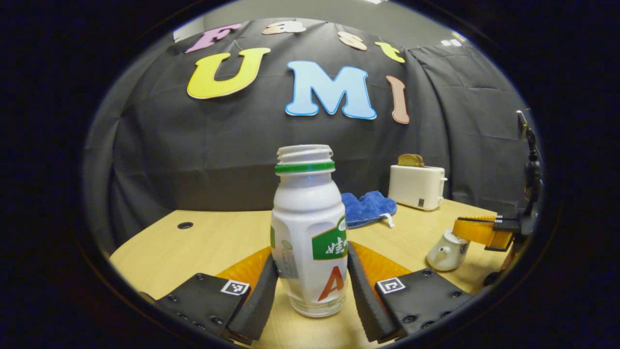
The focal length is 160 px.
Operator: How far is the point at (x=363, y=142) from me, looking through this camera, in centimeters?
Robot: Depth: 58.2 cm.
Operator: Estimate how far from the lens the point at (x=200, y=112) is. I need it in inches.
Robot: Somewhere near 16.7 in.
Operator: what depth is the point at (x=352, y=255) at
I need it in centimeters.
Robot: About 10.5 cm.
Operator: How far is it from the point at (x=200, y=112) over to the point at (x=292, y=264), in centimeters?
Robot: approx 62.5 cm
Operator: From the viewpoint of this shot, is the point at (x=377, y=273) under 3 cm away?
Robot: No
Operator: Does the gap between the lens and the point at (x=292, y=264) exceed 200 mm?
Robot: No
